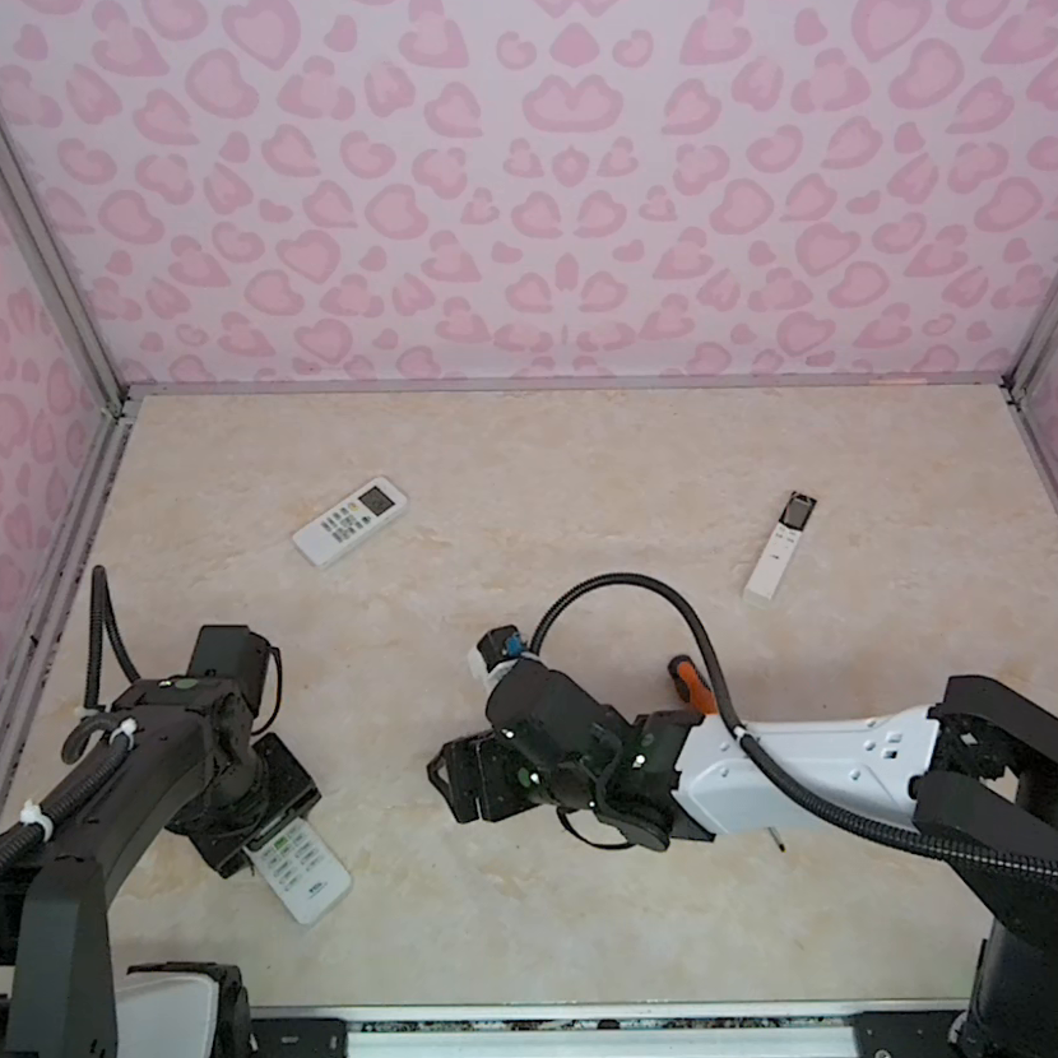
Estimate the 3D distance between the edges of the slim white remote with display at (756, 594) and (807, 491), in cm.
14.5
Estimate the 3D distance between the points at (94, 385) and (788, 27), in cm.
91.0
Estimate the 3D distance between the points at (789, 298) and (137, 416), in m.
0.83
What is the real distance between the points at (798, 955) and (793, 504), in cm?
47.0
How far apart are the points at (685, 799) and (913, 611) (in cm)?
52.3
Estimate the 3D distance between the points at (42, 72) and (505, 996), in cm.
95.6
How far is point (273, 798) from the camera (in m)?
0.78
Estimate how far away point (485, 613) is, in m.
1.02
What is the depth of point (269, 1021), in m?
0.76
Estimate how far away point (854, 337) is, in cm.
122.6
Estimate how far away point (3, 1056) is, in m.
0.42
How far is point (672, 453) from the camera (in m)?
1.16
